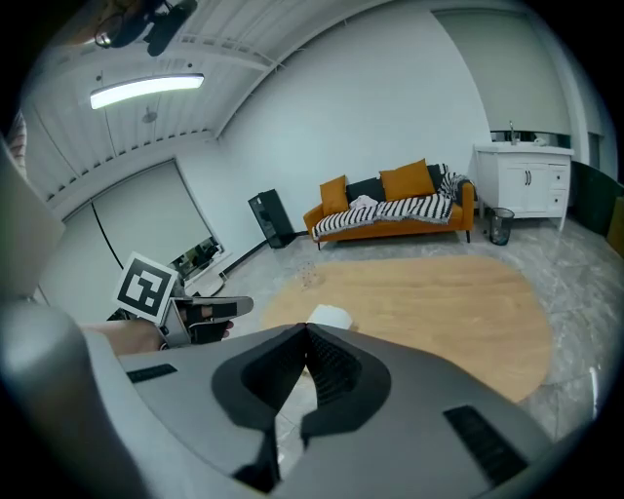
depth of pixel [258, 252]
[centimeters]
311.2
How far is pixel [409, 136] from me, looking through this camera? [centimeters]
116.8
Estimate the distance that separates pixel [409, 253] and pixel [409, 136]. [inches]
50.4
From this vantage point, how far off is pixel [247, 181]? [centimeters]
275.1
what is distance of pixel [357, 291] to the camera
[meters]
0.515
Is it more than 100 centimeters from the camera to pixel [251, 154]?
Yes.
